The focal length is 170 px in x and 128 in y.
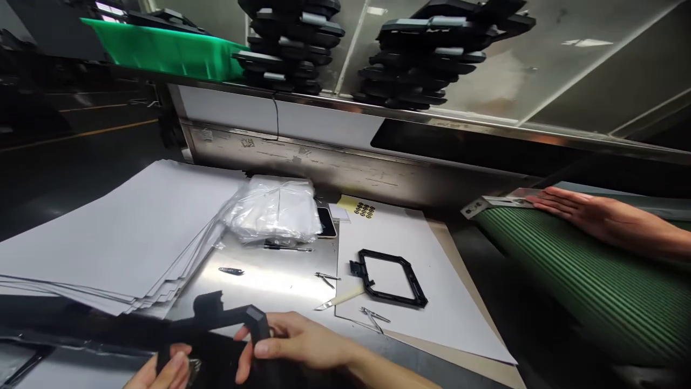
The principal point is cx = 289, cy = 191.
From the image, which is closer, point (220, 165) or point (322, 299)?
point (322, 299)

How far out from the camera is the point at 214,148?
0.64 meters

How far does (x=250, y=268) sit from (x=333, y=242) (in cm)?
24.0

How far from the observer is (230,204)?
532 mm

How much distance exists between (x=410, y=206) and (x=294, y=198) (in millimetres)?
480

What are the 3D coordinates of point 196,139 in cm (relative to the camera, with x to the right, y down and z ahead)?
(-34.3, -25.5, 63.3)

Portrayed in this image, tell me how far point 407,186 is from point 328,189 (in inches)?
10.95

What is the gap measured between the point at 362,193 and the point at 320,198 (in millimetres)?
167

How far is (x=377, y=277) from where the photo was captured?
42.3 centimetres

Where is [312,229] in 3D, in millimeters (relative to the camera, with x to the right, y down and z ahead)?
(62, 137, 454)

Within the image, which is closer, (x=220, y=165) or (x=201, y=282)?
(x=201, y=282)

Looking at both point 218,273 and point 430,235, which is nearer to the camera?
point 218,273

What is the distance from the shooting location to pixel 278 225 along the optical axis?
0.44 m

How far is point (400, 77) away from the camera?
25.7 centimetres

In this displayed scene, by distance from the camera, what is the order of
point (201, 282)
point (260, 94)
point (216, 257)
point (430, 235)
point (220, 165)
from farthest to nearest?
1. point (220, 165)
2. point (430, 235)
3. point (216, 257)
4. point (201, 282)
5. point (260, 94)

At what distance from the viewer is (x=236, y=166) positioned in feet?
2.29

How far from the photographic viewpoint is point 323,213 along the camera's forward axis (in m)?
0.58

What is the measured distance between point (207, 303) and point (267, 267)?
22.0 cm

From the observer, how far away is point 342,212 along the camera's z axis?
60.8 cm

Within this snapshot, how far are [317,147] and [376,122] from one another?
0.18 meters

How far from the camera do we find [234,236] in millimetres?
458

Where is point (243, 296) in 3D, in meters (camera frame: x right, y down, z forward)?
(-0.095, 0.291, 0.353)

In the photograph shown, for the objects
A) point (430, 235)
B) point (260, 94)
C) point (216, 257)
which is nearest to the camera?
point (260, 94)
